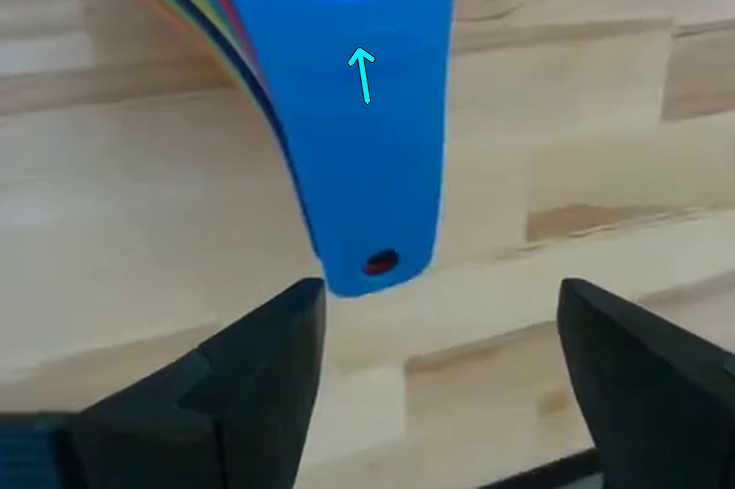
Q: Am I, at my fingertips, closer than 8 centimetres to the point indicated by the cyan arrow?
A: Yes
